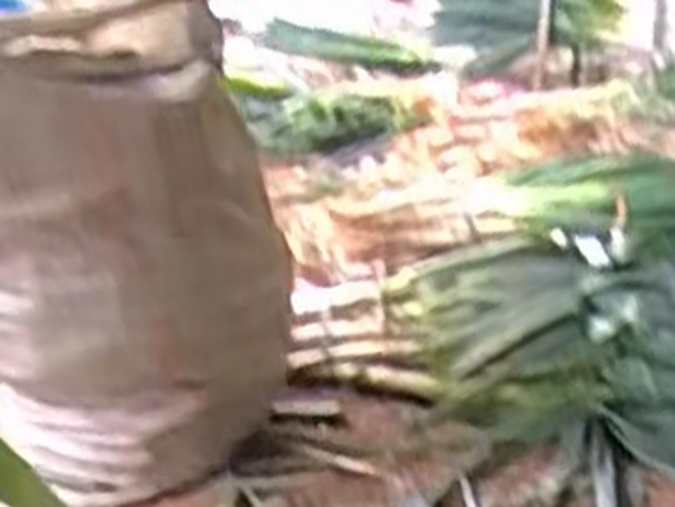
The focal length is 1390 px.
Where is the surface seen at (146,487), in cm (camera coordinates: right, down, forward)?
(-21.8, 26.8, 159.6)

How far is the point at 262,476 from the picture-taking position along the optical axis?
1.635 m

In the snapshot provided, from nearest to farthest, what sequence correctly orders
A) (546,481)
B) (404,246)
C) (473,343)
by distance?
(546,481)
(473,343)
(404,246)

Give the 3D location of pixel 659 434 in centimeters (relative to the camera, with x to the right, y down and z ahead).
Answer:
(40.1, 22.6, 170.0)

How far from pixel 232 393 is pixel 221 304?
0.110 metres

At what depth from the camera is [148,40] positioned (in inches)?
60.50

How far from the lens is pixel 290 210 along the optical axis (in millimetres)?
2633

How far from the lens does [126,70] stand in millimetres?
1487

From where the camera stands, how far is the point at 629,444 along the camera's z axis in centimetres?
168.9

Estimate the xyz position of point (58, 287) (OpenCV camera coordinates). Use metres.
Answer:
(-0.284, 0.035, 1.444)

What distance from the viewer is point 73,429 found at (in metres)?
1.570

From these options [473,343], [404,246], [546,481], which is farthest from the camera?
[404,246]

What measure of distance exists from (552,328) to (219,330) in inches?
16.85

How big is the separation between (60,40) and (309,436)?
0.568 meters

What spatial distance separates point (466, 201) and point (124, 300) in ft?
2.873

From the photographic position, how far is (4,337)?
1543 millimetres

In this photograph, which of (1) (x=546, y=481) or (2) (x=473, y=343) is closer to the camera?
(1) (x=546, y=481)

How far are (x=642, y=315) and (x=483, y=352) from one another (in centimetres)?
21.0

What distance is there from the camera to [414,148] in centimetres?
291.7

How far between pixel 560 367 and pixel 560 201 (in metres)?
0.488

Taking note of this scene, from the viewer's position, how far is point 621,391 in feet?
5.574
